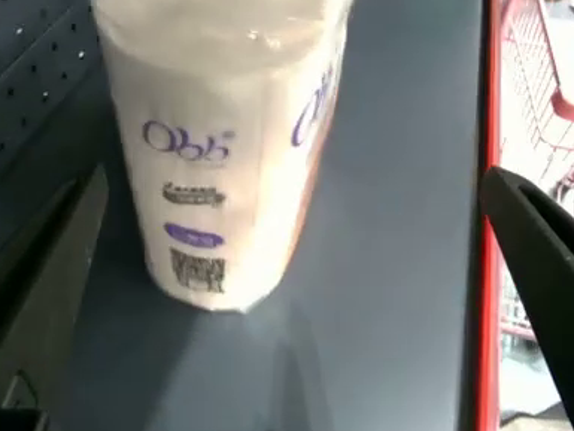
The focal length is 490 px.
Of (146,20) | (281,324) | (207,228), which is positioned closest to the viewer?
(146,20)

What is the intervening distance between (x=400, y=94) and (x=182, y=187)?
232mm

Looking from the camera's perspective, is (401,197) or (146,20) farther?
(401,197)

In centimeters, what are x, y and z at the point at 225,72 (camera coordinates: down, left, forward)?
(-3.7, 1.6, 12.6)

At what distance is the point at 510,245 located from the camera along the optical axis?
11.4 cm

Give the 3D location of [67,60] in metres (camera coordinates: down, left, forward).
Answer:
(-0.116, 0.164, 0.355)

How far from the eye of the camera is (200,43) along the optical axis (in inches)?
5.03

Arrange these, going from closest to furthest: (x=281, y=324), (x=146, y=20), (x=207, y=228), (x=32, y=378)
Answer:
(x=32, y=378), (x=146, y=20), (x=207, y=228), (x=281, y=324)

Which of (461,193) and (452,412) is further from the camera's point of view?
(461,193)

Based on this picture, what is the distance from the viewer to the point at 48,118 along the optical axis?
340 mm

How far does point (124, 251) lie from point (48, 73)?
16.3 centimetres

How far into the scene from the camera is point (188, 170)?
0.15m

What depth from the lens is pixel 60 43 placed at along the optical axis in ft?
1.14

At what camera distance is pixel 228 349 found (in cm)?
23.3

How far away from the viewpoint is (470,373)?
9.09 inches

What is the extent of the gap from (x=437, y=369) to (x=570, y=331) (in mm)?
148

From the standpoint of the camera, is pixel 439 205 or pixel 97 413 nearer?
pixel 97 413

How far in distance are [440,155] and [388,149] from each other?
0.03m

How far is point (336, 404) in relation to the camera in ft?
0.72

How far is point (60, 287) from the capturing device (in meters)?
0.10

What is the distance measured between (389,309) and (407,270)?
25mm

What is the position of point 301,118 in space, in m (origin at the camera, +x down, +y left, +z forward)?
(-0.030, -0.004, 0.151)

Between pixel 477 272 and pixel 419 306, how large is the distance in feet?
0.13
